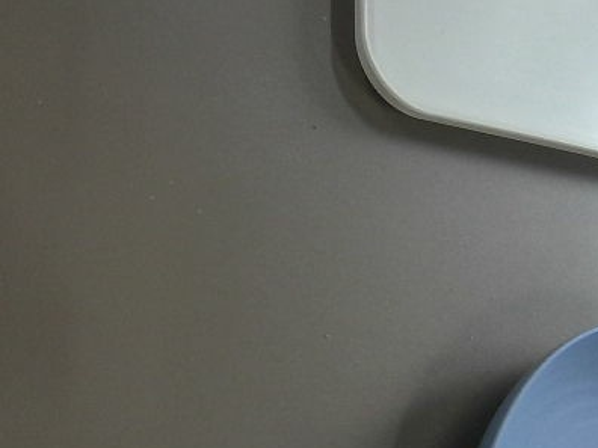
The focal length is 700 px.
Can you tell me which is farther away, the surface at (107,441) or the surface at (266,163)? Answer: The surface at (266,163).
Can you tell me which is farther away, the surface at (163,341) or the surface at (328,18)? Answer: The surface at (328,18).
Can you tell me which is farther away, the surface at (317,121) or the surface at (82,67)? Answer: The surface at (317,121).
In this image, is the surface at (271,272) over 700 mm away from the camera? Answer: Nope.
